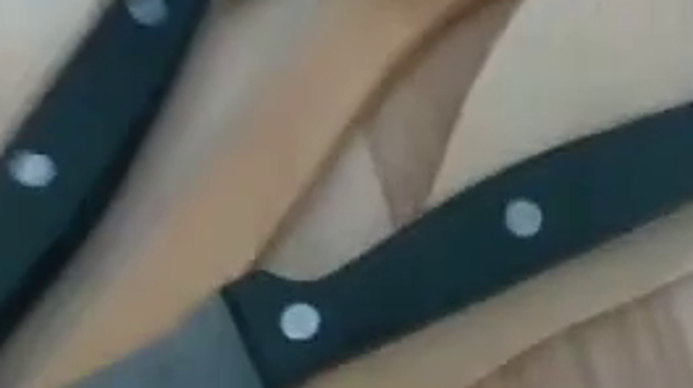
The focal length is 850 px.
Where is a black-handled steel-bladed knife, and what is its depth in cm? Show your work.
Location: (274, 329)
Endpoints: (256, 274), (306, 378)
Span in the image = sqrt((306 - 256)**2 + (378 - 274)**2) = 115 px
Physical span ~ 2.0 cm
Depth = focal length * physical span / span in the image = 850 * 2.0 / 115 = 14.8 cm
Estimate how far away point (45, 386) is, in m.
0.16
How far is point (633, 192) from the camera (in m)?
0.15
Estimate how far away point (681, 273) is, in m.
0.16
